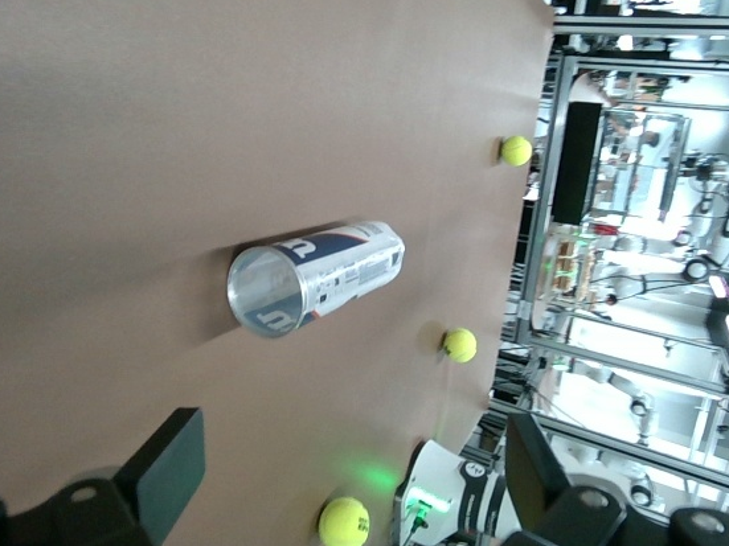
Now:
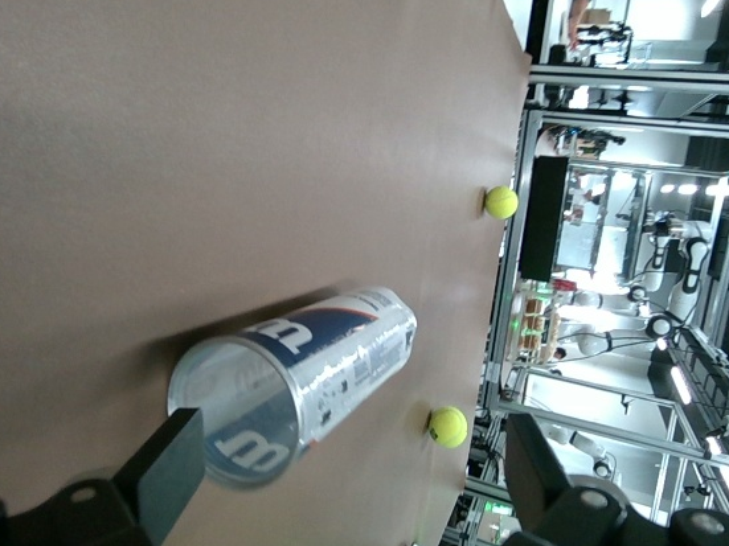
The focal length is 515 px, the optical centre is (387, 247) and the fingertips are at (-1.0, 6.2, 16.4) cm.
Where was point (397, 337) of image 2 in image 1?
[383, 256]
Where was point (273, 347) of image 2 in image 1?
[289, 254]
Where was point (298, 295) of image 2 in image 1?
[315, 225]
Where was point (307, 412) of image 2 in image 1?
[309, 293]
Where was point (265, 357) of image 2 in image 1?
[284, 259]
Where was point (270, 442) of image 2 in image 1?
[292, 318]
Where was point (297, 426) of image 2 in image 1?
[302, 302]
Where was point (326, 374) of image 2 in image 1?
[323, 272]
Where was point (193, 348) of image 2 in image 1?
[242, 253]
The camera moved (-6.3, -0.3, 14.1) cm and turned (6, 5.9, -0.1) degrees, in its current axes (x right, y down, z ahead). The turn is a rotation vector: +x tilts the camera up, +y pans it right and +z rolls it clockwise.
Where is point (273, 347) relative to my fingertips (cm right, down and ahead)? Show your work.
Match in image 1: (289, 254)
Lens distortion: small
With the camera's turn undone = (289, 254) rotated by (-6, -5.9, 0.1) degrees = (232, 309)
Parallax in x = 232 - 273 = -41 px
Pixels from centre = 232 - 387 = -155 px
Depth = (focal length * move right - pixels from centre * move ahead) / parallax = (515 * (-6.3) - (-155) * 14.1) / (-41) = (-3244.5 - (-2185.5)) / (-41) = -1059 / (-41) = 25.8 cm
Right of the camera = (x - centre x) * depth / focal length = (273 - 387) * 25.8 / 515 = -5.7 cm
Down from the camera = (y - centre y) * depth / focal length = (347 - 247) * 25.8 / 515 = 5.0 cm
Offset = (right, down, depth) - fingertips = (-5.7, 5.0, 25.8) - (-1.0, 6.2, 16.4) = (-4.7, -1.2, 9.4) cm
Between the fingers? no
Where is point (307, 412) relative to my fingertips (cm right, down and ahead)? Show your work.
Match in image 1: (309, 293)
Lens distortion: small
With the camera's turn undone = (309, 293) rotated by (-6, -5.9, 0.1) degrees = (252, 350)
Parallax in y = 350 - 412 = -62 px
Pixels from centre = 350 - 247 = 103 px
Depth = (focal length * move down - pixels from centre * move ahead) / parallax = (515 * (-0.3) - 103 * 14.1) / (-62) = (-154.5 - 1452.3) / (-62) = -1606.8 / (-62) = 25.9 cm
Right of the camera = (x - centre x) * depth / focal length = (307 - 387) * 25.9 / 515 = -4.0 cm
Down from the camera = (y - centre y) * depth / focal length = (412 - 247) * 25.9 / 515 = 8.3 cm
Offset = (right, down, depth) - fingertips = (-4.0, 8.3, 25.9) - (-1.0, 6.2, 16.4) = (-3.0, 2.1, 9.5) cm
Between the fingers? no
